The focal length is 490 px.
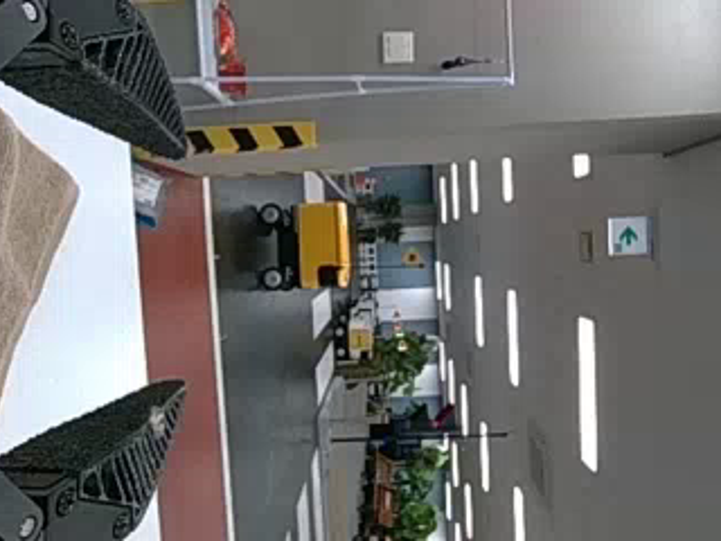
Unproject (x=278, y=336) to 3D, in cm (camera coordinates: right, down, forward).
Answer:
(-81.0, 65.8, 486.1)

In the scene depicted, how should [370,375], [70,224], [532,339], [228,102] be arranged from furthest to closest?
[370,375], [532,339], [228,102], [70,224]

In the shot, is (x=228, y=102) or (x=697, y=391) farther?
(x=697, y=391)

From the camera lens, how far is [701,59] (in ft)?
6.252

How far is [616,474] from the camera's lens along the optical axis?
11.783 feet

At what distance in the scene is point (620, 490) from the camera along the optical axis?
352.3 centimetres

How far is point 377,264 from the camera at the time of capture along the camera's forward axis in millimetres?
10476

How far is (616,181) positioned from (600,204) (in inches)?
11.37

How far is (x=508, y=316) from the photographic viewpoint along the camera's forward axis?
267.64 inches

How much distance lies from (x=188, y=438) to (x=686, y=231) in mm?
2913

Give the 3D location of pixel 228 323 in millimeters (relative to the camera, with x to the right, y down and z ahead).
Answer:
(-906, 365, 3393)

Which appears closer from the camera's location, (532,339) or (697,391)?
(697,391)

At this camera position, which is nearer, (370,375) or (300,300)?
(300,300)

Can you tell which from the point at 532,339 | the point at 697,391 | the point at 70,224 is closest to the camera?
the point at 70,224

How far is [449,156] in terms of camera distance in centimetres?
258.9

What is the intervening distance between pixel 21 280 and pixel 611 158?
377.3 cm

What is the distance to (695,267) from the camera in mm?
2513

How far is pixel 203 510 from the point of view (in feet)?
9.119

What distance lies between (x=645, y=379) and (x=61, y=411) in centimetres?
345.1

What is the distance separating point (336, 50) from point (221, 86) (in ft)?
1.678

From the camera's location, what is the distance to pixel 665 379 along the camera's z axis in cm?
286.2

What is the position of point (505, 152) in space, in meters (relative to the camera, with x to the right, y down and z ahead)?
(0.777, -0.632, 2.579)

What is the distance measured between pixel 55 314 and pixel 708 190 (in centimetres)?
283.1
